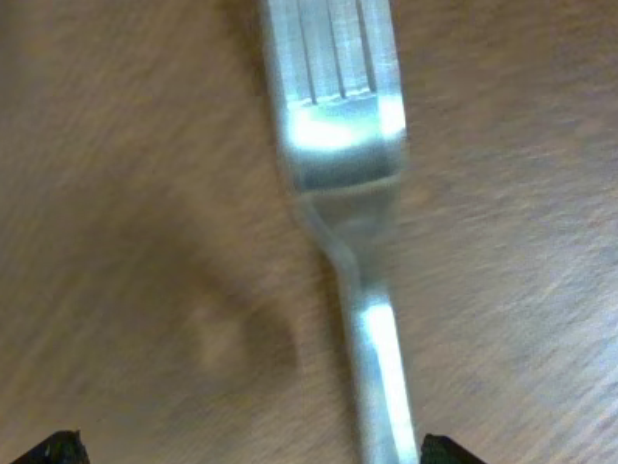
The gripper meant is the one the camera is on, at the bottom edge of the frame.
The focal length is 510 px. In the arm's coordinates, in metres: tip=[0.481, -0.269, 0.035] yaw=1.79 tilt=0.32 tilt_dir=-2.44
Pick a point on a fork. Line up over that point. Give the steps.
Fork: pixel (329, 33)
Where the gripper would land: (270, 382)
Gap right in the picture ≈ 0.012 m
Gap up in the picture ≈ 0.087 m
Picture right, in the arm's axes = (cos(yaw), sin(yaw)) = (cos(1.79), sin(1.79)) = (-0.217, 0.976)
Picture up, in the arm's axes = (-sin(yaw), cos(yaw)) = (-0.976, -0.217)
Move = gap right · picture right + gap up · picture up = 0.012 · (-0.217, 0.976) + 0.087 · (-0.976, -0.217) = (-0.088, -0.007) m
Target = tip + move = (0.481, -0.269) + (-0.088, -0.007) = (0.393, -0.276) m
Distance to move = √((-0.088)² + (-0.007)²) = 0.088 m
Lined up to begin with (within 0.02 m)? 0.088 ≥ 0.02, so no
